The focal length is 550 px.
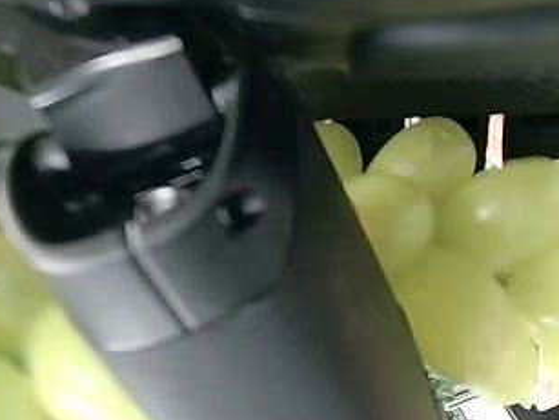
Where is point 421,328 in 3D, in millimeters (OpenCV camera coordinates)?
(22, 19, 84)

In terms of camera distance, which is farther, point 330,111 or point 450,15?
point 330,111

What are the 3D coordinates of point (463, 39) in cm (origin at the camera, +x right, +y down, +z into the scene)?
(1.9, -1.7, 5.6)

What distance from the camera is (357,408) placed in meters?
0.056

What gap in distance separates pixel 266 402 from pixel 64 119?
0.104 feet

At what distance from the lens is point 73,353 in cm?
10.6

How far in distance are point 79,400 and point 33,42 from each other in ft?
0.239

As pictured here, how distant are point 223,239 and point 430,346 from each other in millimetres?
48

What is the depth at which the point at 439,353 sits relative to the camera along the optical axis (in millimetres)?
84

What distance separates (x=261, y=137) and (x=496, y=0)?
0.025 meters

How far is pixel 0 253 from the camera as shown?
0.116m

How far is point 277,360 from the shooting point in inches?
2.08

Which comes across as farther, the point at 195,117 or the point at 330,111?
the point at 330,111

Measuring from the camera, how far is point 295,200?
5.3cm

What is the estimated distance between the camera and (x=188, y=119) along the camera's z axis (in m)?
0.053

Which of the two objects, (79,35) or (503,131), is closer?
(79,35)

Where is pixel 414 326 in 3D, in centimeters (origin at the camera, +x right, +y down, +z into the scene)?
(2.1, 1.8, 8.4)

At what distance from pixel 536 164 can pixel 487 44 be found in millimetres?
43

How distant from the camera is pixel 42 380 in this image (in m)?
0.109

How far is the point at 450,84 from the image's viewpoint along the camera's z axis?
96 mm

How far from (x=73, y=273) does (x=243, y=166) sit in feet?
0.055
